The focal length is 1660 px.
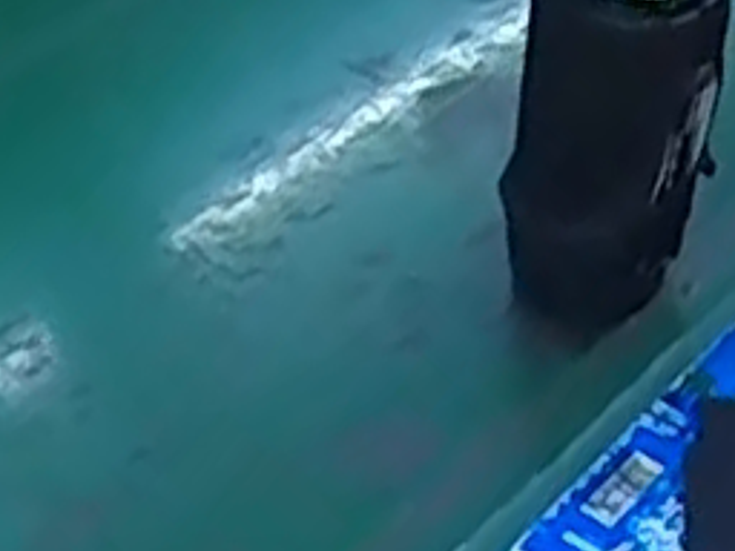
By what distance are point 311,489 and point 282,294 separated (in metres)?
0.098

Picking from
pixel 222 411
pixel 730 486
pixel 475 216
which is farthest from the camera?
pixel 475 216

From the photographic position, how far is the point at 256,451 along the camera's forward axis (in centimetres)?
57.3

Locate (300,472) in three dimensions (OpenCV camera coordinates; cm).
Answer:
(-2.3, 6.6, 56.5)

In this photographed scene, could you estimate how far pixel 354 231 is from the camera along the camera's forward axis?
0.653 m

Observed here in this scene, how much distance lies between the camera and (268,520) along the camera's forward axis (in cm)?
55.0

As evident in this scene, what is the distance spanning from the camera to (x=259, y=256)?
2.115 feet

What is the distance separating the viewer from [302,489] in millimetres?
560

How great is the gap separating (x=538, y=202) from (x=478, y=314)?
2.60 inches

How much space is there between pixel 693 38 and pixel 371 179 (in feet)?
0.605

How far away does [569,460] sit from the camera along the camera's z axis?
0.547 metres

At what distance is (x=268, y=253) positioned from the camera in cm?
64.5

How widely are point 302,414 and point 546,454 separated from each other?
0.293 ft

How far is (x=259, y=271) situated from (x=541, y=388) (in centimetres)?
12.3

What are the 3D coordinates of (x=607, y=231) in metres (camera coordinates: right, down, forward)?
(0.080, -0.015, 0.550)

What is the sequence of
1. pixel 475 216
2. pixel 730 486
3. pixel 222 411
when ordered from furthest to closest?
1. pixel 475 216
2. pixel 222 411
3. pixel 730 486

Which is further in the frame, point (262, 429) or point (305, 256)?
point (305, 256)

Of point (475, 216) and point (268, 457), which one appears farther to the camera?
point (475, 216)

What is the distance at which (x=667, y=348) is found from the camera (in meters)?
0.585

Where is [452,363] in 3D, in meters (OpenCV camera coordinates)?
(0.030, 0.031, 0.593)

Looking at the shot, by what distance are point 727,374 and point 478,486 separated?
103 millimetres

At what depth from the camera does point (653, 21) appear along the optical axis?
50.9 cm
